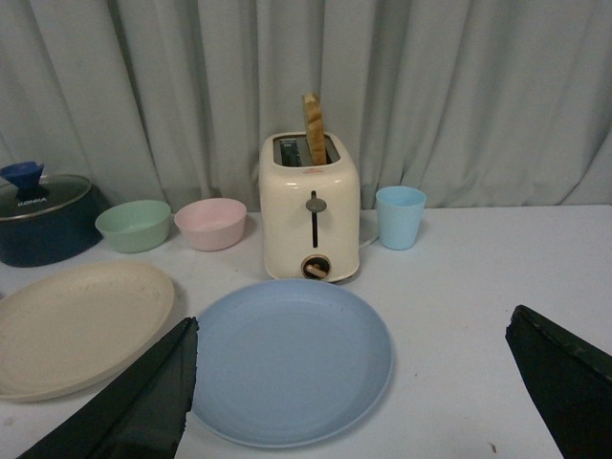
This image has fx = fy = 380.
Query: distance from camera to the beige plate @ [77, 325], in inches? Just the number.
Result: 18
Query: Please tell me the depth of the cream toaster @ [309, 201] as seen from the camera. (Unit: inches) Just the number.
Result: 18
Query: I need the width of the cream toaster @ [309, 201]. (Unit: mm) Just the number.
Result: 125
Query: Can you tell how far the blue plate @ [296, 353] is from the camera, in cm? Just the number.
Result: 42
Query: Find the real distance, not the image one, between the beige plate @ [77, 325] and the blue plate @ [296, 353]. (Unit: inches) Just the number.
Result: 11
